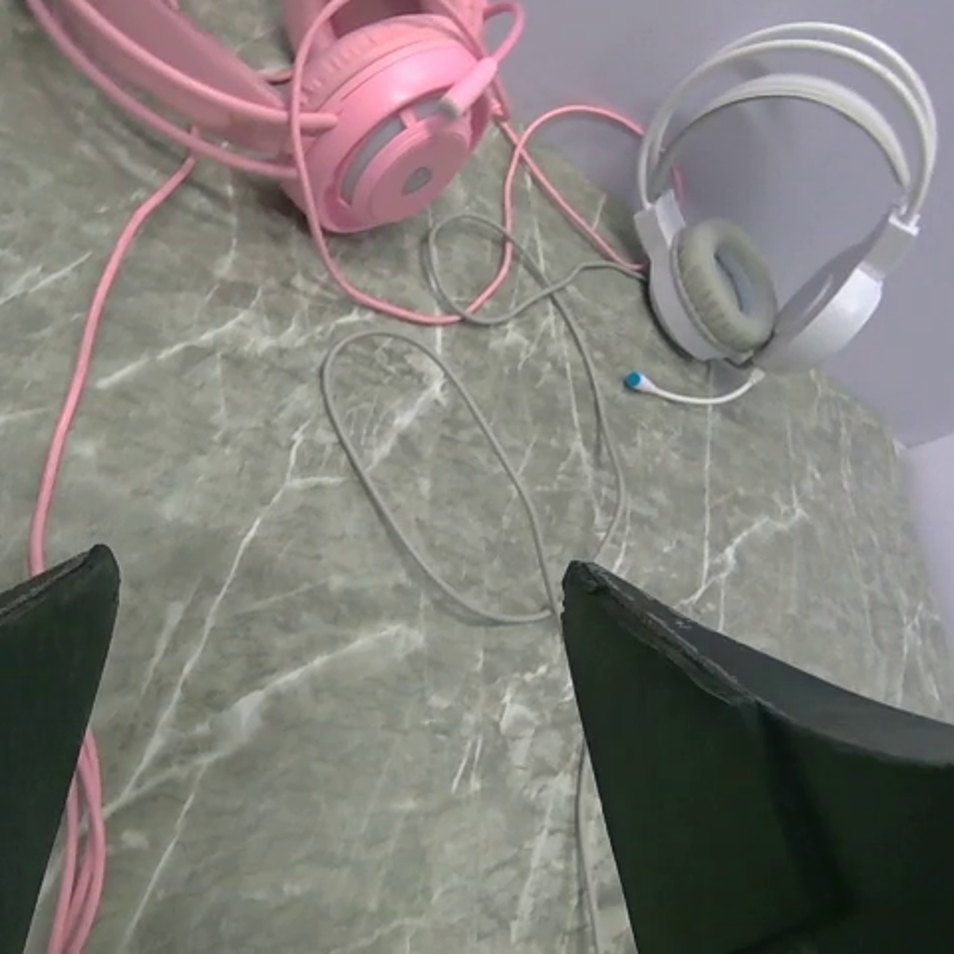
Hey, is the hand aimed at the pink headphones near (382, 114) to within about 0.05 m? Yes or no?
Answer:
yes
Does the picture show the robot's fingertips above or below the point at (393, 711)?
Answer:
In the picture, the robot's fingertips are above the point at (393, 711).
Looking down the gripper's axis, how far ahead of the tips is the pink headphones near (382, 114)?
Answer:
Around 9.0 in forward.
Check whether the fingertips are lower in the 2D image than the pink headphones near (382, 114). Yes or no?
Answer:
Yes.
